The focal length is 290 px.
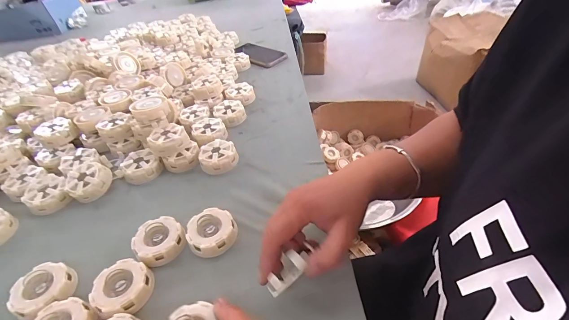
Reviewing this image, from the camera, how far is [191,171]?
0.485 meters

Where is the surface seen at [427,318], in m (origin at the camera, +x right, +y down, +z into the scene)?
(0.136, 0.151, 0.278)

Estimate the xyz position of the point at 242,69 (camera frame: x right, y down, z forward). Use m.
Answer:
(-0.105, -0.225, 0.729)

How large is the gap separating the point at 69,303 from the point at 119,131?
288 mm

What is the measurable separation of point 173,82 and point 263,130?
257 mm

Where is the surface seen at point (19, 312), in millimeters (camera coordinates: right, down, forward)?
(-280, 161, 310)

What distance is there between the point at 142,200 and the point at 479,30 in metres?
1.611

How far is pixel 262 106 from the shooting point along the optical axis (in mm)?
619

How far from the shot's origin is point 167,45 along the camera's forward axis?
0.827m

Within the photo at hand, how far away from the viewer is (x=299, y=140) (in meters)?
0.512

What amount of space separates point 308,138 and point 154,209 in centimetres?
26.7

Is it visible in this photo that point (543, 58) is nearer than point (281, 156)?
Yes

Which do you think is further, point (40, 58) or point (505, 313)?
point (40, 58)

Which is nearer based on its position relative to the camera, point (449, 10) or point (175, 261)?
point (175, 261)

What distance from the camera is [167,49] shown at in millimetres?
821

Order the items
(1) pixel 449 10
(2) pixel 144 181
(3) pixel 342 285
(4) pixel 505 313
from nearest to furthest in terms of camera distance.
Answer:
(4) pixel 505 313
(3) pixel 342 285
(2) pixel 144 181
(1) pixel 449 10

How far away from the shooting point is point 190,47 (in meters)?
0.809

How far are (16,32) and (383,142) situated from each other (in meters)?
1.358

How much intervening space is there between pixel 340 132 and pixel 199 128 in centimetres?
76.6

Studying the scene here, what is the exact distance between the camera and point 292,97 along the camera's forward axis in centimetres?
62.0

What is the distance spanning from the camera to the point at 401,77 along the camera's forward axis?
1.879m

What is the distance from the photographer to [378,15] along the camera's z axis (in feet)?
7.565

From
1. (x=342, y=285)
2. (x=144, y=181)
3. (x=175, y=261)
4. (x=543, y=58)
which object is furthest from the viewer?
(x=144, y=181)
